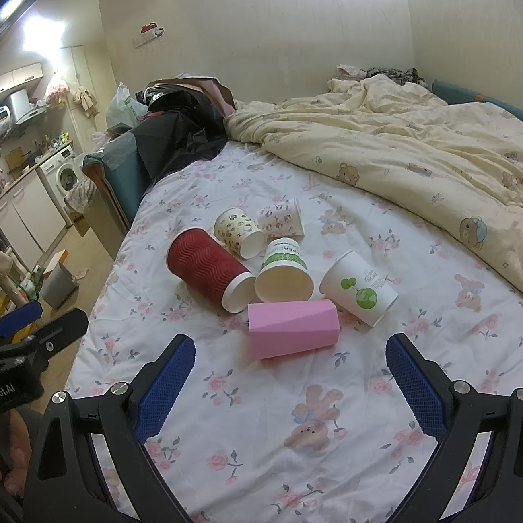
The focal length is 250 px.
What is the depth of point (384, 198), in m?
0.455
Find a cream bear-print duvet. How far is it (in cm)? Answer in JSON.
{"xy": [461, 161], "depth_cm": 44.4}
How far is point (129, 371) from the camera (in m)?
0.269
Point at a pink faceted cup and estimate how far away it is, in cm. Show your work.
Pixel: (293, 328)
Endpoints: (249, 332), (340, 327)
Size in the image = sqrt((340 - 249)^2 + (332 - 327)^2) = 91 px
True size: about 9.7 cm
Distance from the camera = focal length * true size / size in the image = 250 * 9.7 / 91 = 26.6 cm
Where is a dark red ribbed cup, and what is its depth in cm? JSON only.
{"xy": [209, 268], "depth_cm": 31.4}
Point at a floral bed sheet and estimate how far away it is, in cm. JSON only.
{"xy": [340, 394], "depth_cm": 23.5}
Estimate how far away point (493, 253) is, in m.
0.286
